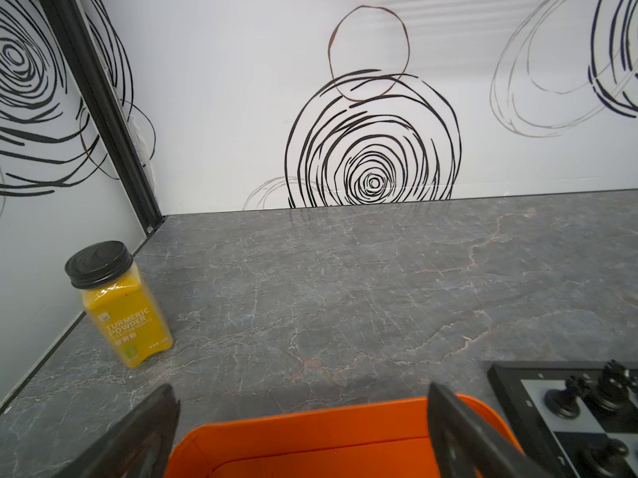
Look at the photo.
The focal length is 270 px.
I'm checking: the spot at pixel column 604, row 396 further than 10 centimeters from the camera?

yes

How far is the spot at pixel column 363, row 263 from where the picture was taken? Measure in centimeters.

35.1 centimeters

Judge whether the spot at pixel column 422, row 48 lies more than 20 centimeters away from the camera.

yes

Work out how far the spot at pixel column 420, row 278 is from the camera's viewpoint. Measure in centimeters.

32.6 centimeters

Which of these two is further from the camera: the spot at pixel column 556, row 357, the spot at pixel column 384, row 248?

the spot at pixel column 384, row 248

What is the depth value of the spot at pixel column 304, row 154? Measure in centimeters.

48.6 centimeters

